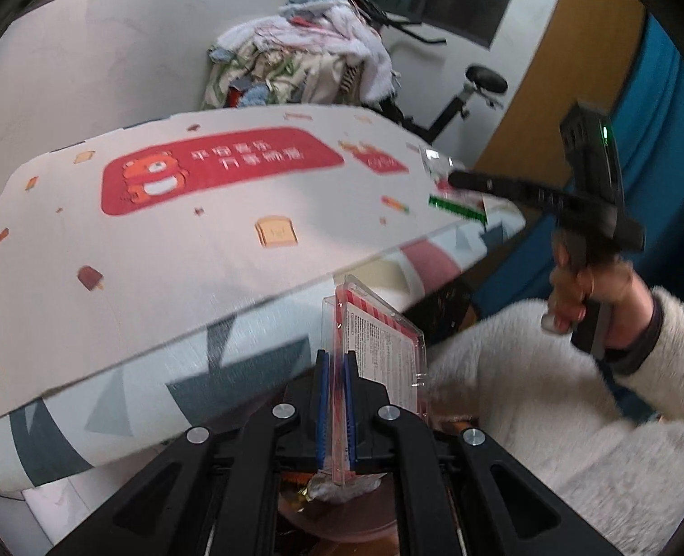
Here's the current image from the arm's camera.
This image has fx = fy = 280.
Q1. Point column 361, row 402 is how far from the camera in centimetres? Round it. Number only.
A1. 9

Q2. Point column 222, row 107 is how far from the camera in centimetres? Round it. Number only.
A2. 94

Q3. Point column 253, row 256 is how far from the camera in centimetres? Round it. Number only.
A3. 25

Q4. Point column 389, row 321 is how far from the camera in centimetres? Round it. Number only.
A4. 17

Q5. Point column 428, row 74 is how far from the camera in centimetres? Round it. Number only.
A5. 118

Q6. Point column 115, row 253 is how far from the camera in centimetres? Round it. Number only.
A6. 21

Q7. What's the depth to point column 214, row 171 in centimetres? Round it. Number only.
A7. 33

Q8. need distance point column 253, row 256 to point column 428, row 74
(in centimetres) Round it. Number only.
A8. 156

